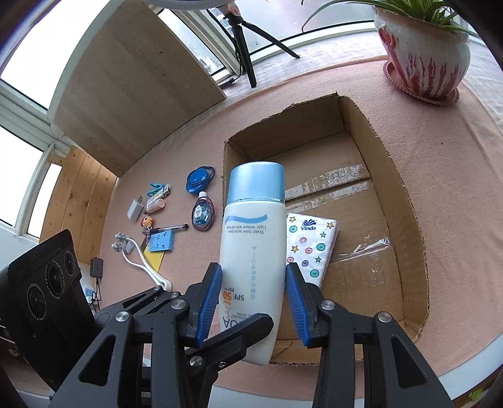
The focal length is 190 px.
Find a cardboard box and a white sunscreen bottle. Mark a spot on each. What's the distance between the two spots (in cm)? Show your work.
Cardboard box: at (341, 174), depth ≈ 20.7 cm
White sunscreen bottle: at (254, 228), depth ≈ 10.9 cm
Difference in the image plane ≈ 11.8 cm
Depth difference = 20.7 - 10.9 = 9.8 cm
Distance = √(difference in the image plane² + depth difference²) = √(11.8² + 9.8²) = 15.3 cm
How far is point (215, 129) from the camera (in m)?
0.371
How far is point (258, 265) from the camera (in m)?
0.106
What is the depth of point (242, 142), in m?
0.245
